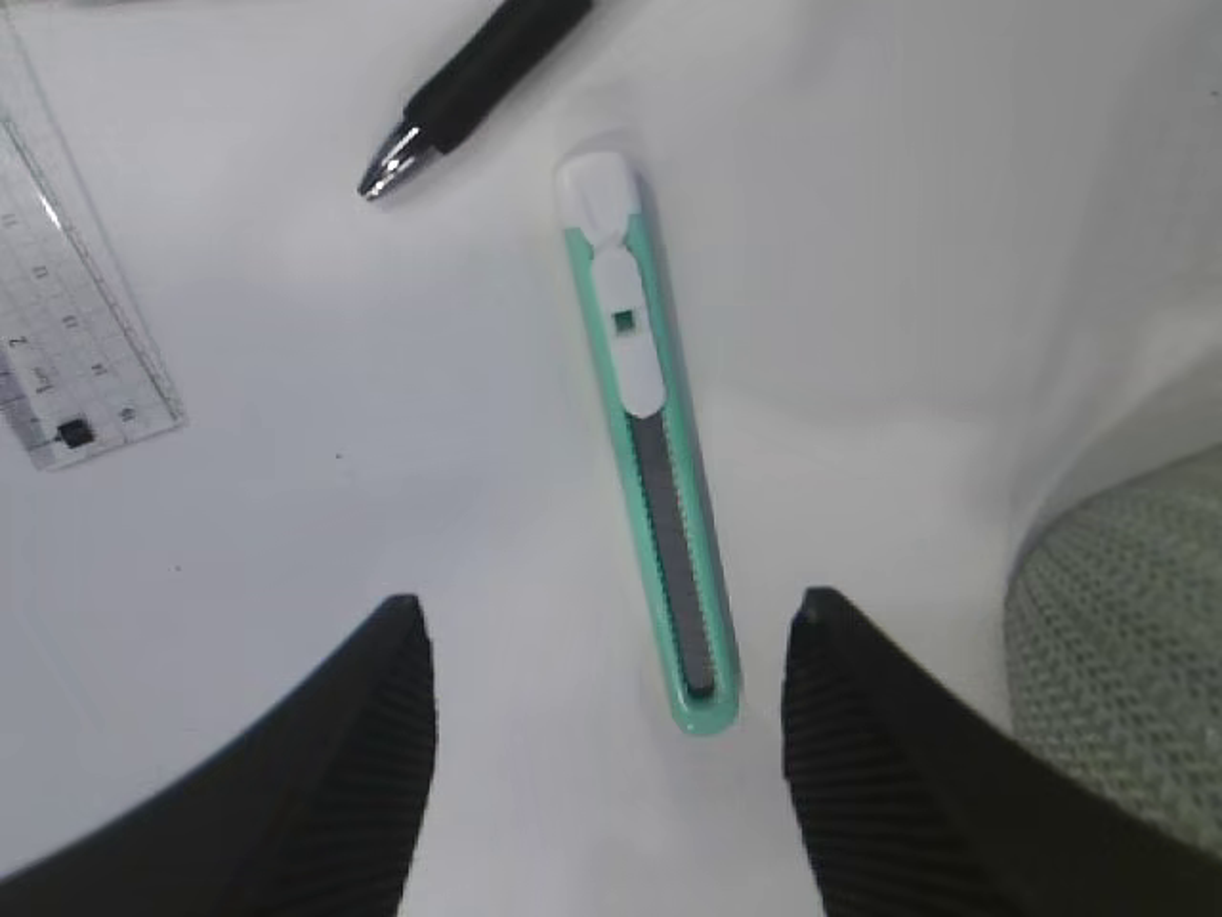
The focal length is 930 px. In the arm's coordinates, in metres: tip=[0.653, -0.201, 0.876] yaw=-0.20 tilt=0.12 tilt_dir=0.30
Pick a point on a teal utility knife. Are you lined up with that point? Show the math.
Teal utility knife: pixel (613, 258)
Where the gripper would land: (557, 408)
Offset right in the picture: about 0.011 m
Offset up in the picture: about 0.032 m
Picture right, in the arm's axes = (cos(yaw), sin(yaw)) = (cos(-0.20), sin(-0.20)) = (0.980, -0.199)
Picture up, in the arm's axes = (-sin(yaw), cos(yaw)) = (0.199, 0.980)
Move = offset right * picture right + offset up * picture up = 0.011 * (0.980, -0.199) + 0.032 * (0.199, 0.980) = (0.017, 0.029) m
Target = tip + move = (0.653, -0.201) + (0.017, 0.029) = (0.670, -0.172) m
Length of the move = sqrt(0.017^2 + 0.029^2) = 0.034 m
Lined up (within 0.02 m)? 0.034 >= 0.02, so no
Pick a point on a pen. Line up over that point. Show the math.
Pen: pixel (524, 29)
Where the gripper would land: (557, 408)
Offset right in the picture: about -0.004 m
Offset up in the picture: about 0.072 m
Picture right, in the arm's axes = (cos(yaw), sin(yaw)) = (cos(-0.20), sin(-0.20)) = (0.980, -0.199)
Picture up, in the arm's axes = (-sin(yaw), cos(yaw)) = (0.199, 0.980)
Move = offset right * picture right + offset up * picture up = -0.004 * (0.980, -0.199) + 0.072 * (0.199, 0.980) = (0.010, 0.071) m
Target = tip + move = (0.653, -0.201) + (0.010, 0.071) = (0.663, -0.130) m
Length of the move = sqrt(0.010^2 + 0.071^2) = 0.072 m
Lined up before the move (within 0.02 m)? 0.072 >= 0.02, so no
